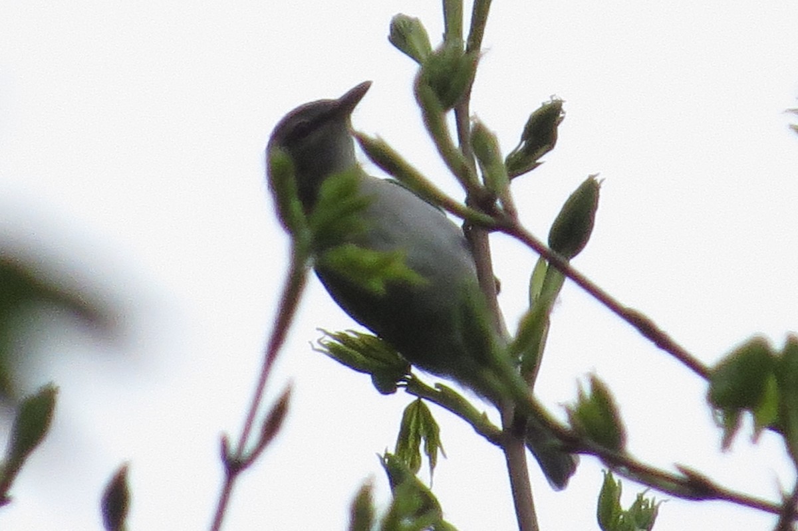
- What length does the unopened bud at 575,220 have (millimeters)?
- 26 mm
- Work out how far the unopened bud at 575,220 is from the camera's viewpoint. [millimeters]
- 538 mm
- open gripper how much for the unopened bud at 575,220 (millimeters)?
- 11 mm
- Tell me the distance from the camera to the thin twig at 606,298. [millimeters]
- 416 mm
